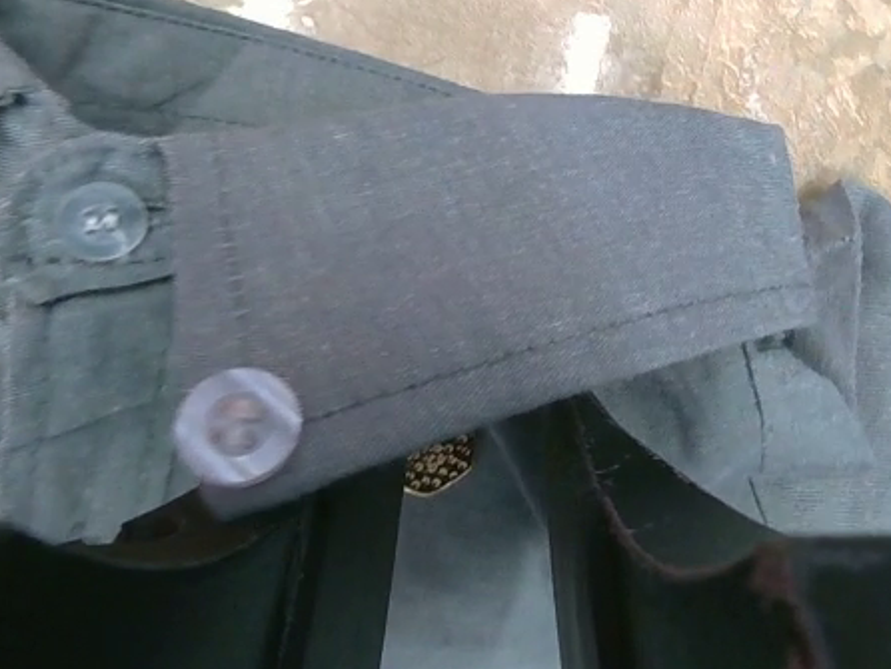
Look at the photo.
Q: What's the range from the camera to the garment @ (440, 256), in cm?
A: 10.6 centimeters
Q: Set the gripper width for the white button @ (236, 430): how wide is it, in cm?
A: 1.3 centimeters
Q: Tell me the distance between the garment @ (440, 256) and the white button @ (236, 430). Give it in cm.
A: 3.5 centimeters
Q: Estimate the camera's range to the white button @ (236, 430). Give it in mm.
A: 85 millimeters
